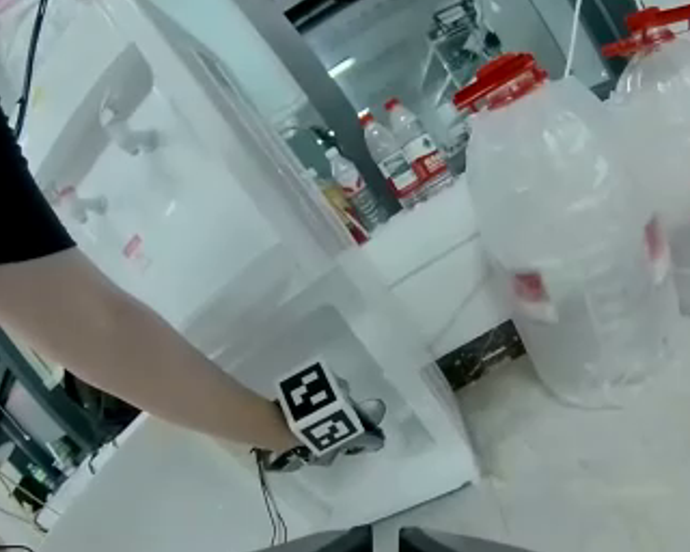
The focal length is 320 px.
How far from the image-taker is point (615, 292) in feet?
1.127

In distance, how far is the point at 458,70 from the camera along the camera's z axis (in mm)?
1174

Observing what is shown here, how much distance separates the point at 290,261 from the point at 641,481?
50.9 centimetres

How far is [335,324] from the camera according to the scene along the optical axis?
1.409 ft

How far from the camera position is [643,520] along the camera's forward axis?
21.2cm

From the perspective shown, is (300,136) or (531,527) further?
(300,136)

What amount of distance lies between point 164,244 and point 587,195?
0.508m

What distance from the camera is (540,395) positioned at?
1.653 feet

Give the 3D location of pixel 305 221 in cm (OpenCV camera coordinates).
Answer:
(-4.4, -6.1, 37.2)

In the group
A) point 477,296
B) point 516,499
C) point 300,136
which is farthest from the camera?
point 300,136

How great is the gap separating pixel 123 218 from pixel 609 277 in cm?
62.1

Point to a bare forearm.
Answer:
[121, 339]

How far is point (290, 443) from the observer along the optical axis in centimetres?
32.6

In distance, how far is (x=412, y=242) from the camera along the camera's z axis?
637 mm

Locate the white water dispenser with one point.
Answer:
(186, 167)

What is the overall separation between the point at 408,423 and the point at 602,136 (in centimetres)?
48.4

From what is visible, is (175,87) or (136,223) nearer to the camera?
(175,87)

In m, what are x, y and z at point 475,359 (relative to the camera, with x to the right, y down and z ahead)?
(0.282, 0.172, 0.653)

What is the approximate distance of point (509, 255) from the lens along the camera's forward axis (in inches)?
17.11
